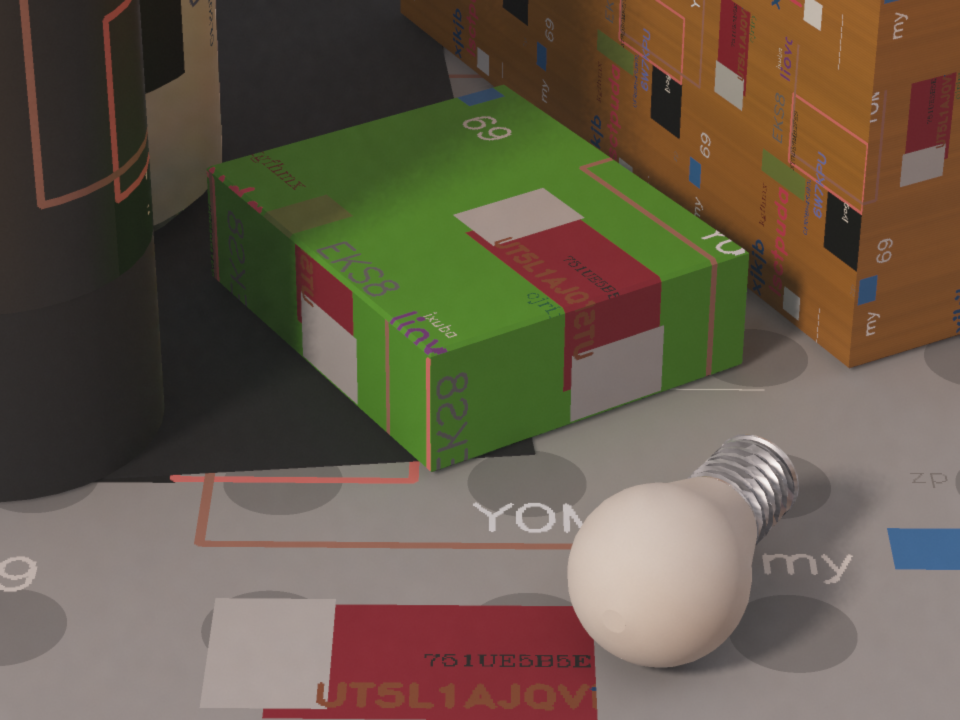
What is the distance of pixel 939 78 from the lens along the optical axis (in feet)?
1.751

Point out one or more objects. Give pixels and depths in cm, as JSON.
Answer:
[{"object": "box", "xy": [475, 272], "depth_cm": 53.8}]

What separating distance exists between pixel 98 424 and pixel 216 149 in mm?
111

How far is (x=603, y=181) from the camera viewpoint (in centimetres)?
57.0

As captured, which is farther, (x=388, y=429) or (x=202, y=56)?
(x=202, y=56)

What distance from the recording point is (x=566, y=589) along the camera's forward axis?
49.7cm

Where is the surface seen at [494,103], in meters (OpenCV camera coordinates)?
(0.003, -0.055, 0.600)

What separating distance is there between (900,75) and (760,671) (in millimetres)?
122

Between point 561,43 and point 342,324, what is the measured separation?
0.119 m

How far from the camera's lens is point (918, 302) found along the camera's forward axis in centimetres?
56.0

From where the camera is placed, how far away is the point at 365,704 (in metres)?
0.469

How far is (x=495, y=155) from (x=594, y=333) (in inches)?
2.44

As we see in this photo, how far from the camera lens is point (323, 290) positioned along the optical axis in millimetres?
544

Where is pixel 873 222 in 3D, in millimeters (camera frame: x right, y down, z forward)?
(76, -27, 543)

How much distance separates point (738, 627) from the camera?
1.601 feet

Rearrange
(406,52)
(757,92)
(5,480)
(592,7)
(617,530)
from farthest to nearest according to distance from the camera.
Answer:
(406,52) → (592,7) → (757,92) → (5,480) → (617,530)

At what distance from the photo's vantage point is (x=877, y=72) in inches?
20.68

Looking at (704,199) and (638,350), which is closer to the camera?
(638,350)
